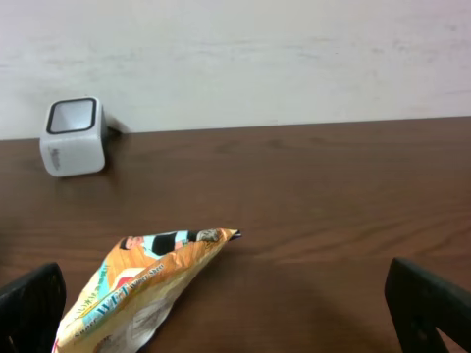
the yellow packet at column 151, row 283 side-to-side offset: 4.6 centimeters to the left.
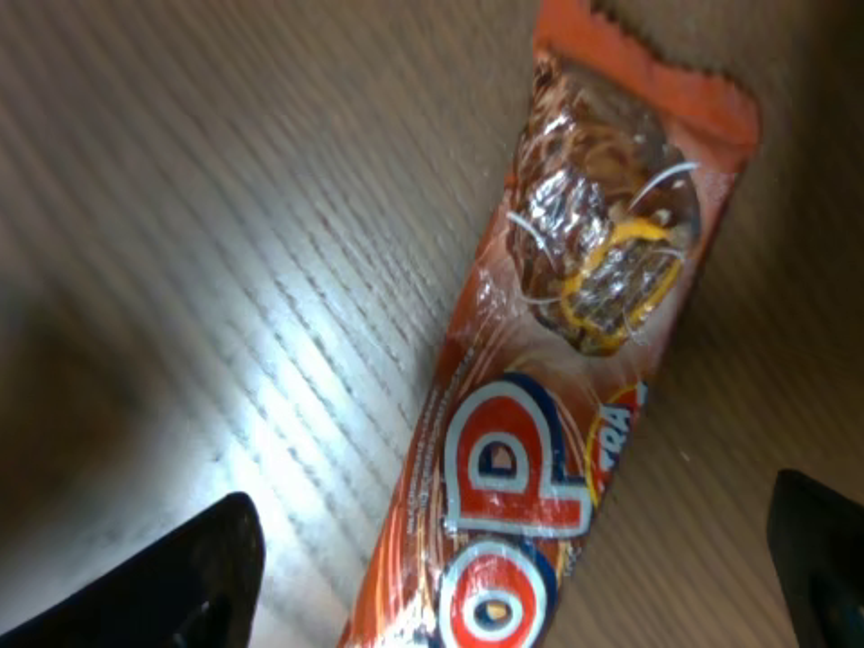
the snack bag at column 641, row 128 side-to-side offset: 2.7 centimeters to the right.
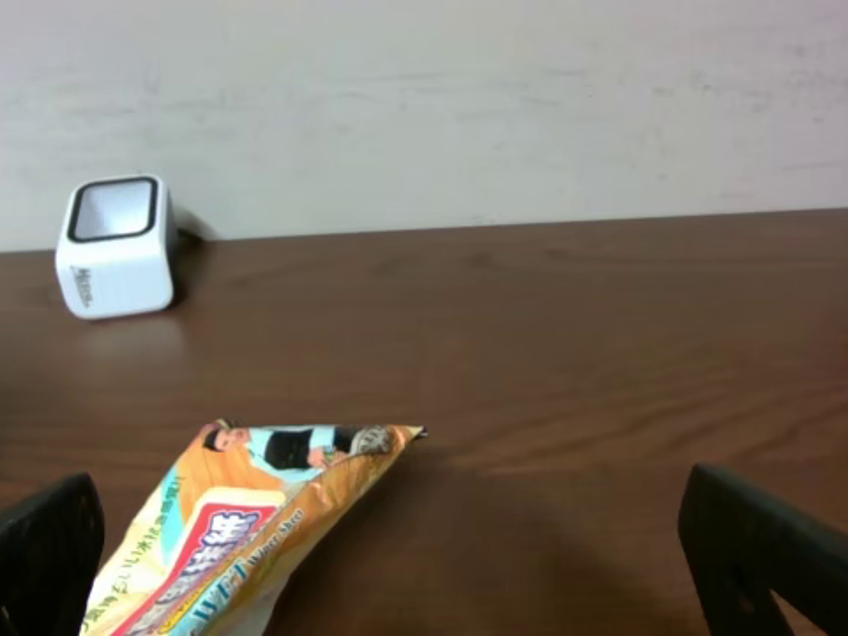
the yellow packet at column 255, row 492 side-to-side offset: 5.6 centimeters to the left.
